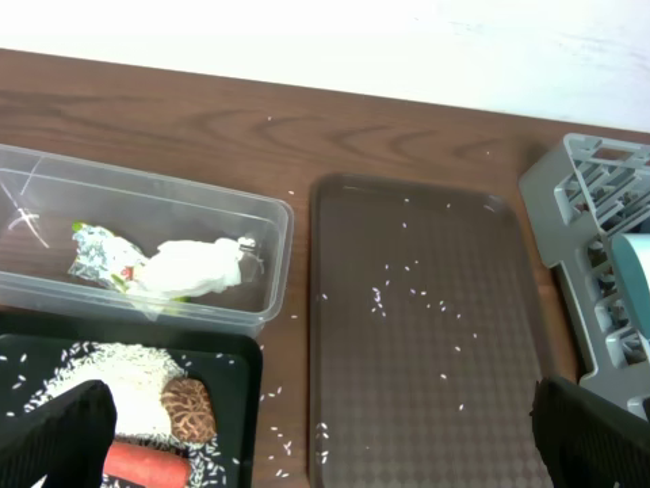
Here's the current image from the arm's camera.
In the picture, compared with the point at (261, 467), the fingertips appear higher.
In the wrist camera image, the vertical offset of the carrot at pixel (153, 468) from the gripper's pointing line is 25cm down.
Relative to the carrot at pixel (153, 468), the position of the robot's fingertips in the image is higher.
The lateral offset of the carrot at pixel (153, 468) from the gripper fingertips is 14cm to the left.
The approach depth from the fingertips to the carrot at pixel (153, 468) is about 17cm.
